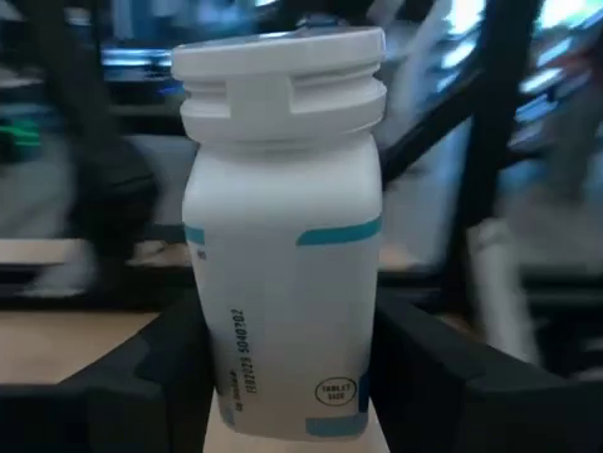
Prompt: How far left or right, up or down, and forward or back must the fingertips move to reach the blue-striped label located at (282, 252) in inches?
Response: left 0.2 inches; up 1.1 inches; back 1.3 inches

